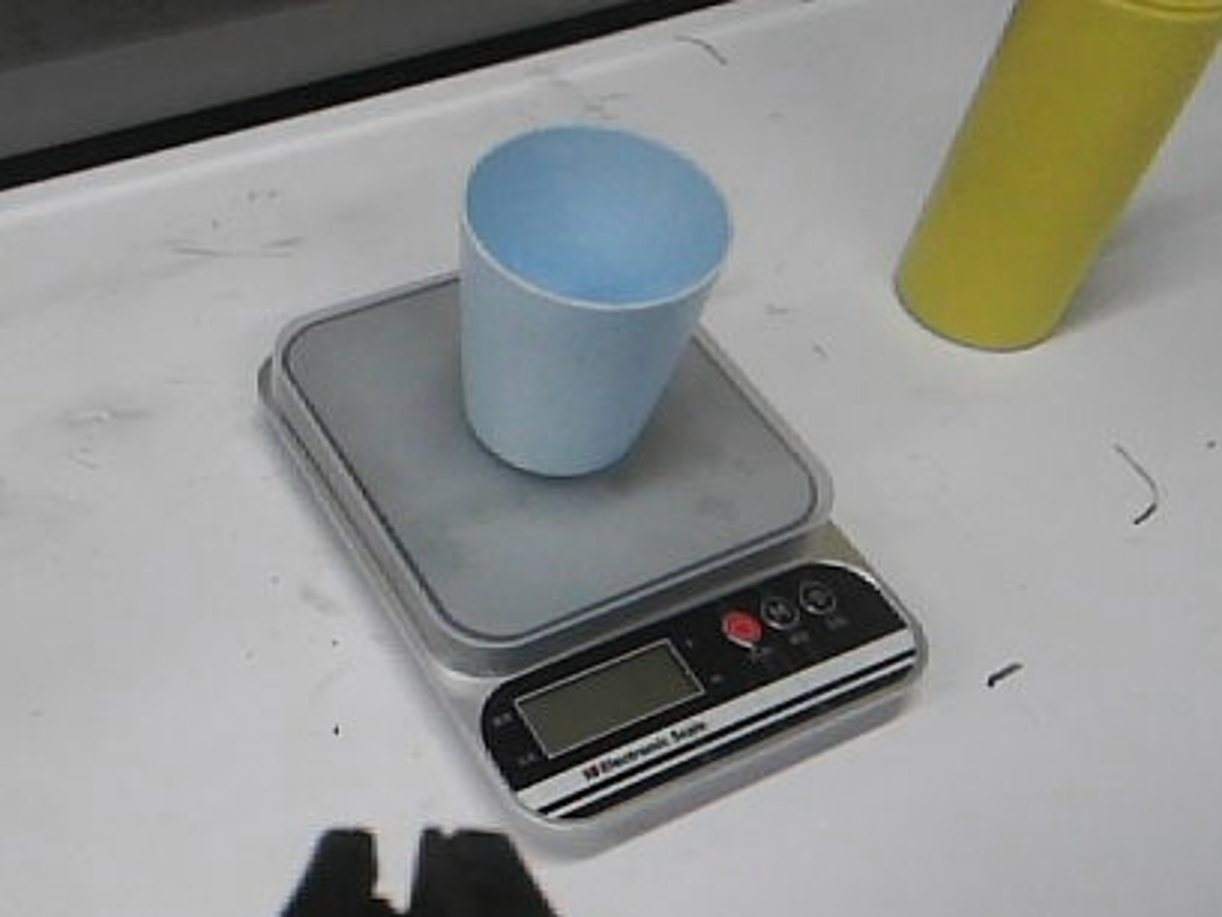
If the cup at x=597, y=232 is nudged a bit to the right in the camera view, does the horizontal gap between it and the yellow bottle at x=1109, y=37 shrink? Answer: Yes
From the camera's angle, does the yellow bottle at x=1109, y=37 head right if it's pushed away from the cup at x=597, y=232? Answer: Yes
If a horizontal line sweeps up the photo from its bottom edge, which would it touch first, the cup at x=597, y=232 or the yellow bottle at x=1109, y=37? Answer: The cup
